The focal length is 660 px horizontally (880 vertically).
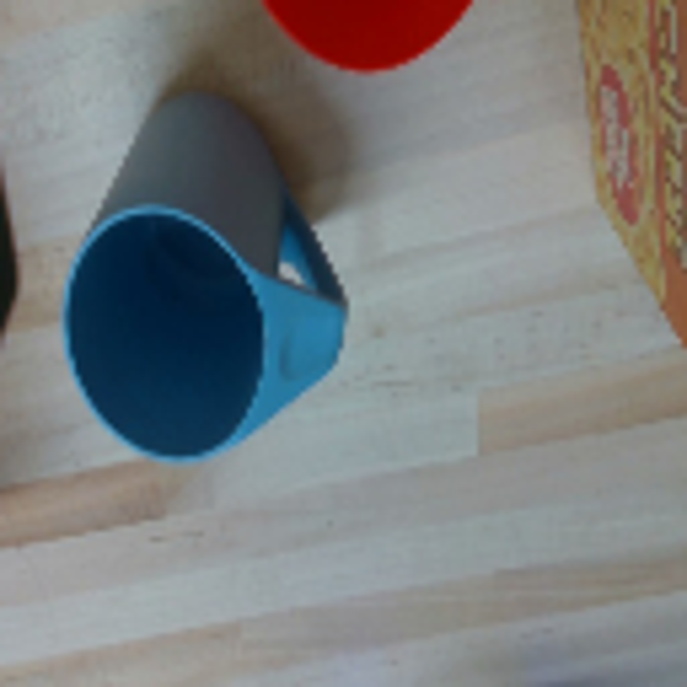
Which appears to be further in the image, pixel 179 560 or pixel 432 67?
pixel 179 560

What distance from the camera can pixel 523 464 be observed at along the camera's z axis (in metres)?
0.381

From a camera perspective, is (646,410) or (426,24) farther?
(646,410)

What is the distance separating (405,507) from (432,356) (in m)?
0.079

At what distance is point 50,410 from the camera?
1.186 ft

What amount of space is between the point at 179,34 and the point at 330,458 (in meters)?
0.186

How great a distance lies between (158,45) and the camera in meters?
0.288

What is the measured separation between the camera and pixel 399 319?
13.55 inches

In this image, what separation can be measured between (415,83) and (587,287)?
119 mm

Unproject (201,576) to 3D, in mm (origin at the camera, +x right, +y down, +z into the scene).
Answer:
(-89, 109, 412)

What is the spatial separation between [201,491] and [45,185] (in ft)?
0.499

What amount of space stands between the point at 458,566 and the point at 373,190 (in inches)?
7.61

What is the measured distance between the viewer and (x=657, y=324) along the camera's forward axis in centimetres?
34.7

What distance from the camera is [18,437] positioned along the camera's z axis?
1.206ft

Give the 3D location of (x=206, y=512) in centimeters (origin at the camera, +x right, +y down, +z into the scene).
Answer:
(-8.1, 7.6, 39.3)

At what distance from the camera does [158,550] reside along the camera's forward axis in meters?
0.403

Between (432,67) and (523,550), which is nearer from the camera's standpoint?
(432,67)

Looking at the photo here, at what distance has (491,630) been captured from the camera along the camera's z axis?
0.435 meters

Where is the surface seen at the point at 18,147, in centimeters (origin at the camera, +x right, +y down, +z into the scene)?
(-14.8, -6.6, 30.4)

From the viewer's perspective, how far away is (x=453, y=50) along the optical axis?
29.2 centimetres
